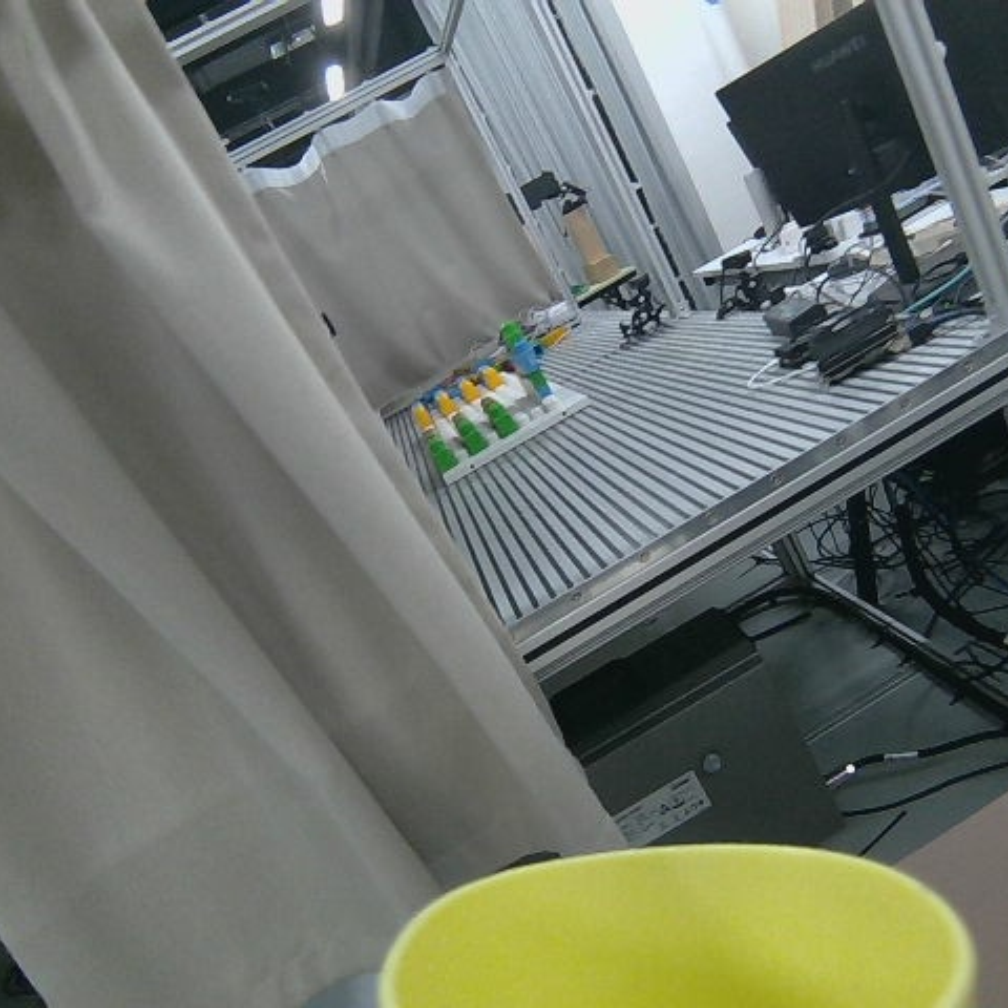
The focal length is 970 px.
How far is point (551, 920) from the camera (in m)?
0.16
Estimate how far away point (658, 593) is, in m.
1.00
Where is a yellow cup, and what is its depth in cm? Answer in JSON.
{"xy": [710, 925], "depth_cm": 16.5}
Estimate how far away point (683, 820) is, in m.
1.41
